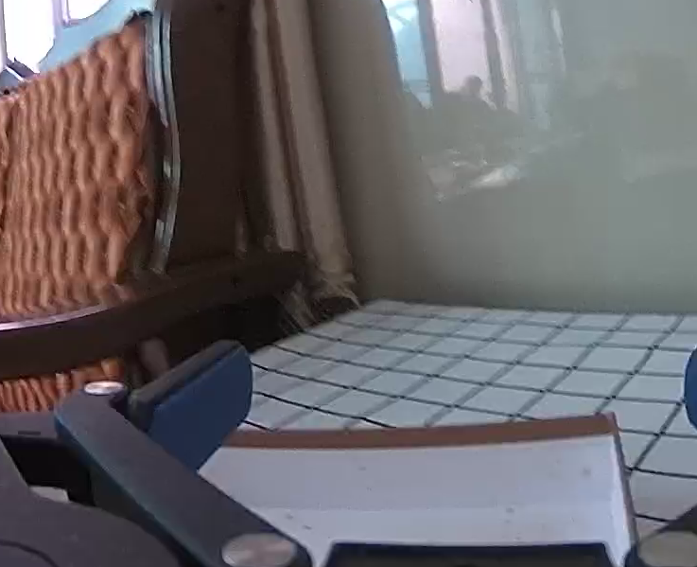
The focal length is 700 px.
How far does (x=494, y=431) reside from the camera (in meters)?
0.31

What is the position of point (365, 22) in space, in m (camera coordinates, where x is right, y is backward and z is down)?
(0.013, -0.727, -0.279)

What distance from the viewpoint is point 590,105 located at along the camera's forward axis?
57.5 centimetres

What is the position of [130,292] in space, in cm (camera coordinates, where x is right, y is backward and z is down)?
(-20.4, -64.2, 1.2)

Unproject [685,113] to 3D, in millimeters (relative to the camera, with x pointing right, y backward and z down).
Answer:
(272, -517, -135)

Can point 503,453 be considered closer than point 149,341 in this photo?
Yes

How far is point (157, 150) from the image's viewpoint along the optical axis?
0.72 meters

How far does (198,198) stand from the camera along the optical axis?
28.72 inches

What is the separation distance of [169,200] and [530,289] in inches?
14.76

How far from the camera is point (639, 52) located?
53.1 centimetres

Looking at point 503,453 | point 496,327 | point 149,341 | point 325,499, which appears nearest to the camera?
point 503,453

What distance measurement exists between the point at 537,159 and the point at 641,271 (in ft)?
0.46

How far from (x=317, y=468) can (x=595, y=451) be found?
13.5 cm

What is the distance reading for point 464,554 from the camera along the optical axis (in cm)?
6.1

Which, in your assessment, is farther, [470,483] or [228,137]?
[228,137]

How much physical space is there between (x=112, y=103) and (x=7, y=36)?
1313 mm

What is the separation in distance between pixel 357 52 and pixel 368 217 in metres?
0.18

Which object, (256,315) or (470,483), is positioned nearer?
(470,483)

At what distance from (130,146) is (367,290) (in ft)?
1.02

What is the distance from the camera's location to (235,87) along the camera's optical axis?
0.76 meters

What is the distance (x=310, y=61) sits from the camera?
0.76 m

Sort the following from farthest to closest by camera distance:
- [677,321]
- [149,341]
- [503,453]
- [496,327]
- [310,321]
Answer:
1. [310,321]
2. [149,341]
3. [496,327]
4. [677,321]
5. [503,453]

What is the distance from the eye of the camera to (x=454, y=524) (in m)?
0.31
